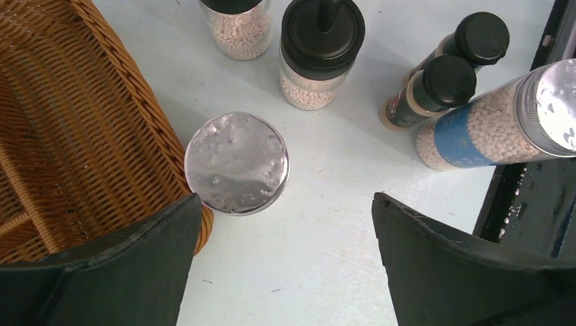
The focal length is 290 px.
Q1. How far should you strafe to line up with the silver-lidded blue-labelled jar @ 513,127?
A1. 146 mm right.

Q2. Suppose you drive the end effector forward by 220 mm. Would you still come up short of the wicker tray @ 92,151? (Y/N)
A2. N.

Q3. Test item: indicate whether the wicker tray is located left or right of the gripper.
A3. Left.

